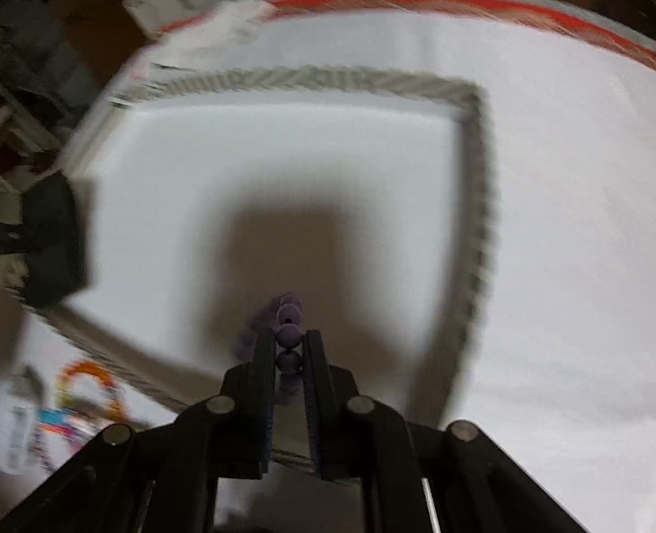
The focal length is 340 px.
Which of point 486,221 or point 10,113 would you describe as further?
point 10,113

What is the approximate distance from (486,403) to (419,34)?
1.005ft

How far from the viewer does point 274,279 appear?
18.5 centimetres

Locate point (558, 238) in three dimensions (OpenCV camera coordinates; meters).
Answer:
(0.138, -0.015, 0.166)

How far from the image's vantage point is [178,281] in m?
0.20

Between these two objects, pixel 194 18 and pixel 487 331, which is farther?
pixel 194 18

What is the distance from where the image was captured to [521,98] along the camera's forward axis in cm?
20.9

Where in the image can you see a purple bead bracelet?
(287, 316)

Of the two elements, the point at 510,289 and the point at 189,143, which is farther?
the point at 189,143

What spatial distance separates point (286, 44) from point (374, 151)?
0.595 ft

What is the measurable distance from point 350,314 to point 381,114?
0.14 m

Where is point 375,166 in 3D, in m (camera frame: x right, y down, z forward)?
(0.030, -0.061, 0.202)

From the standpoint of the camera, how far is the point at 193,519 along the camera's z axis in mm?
42

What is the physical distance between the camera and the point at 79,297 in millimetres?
207

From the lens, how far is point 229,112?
248mm

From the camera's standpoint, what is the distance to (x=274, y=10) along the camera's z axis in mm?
324

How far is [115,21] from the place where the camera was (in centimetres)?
62.9

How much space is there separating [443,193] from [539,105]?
13.0 cm
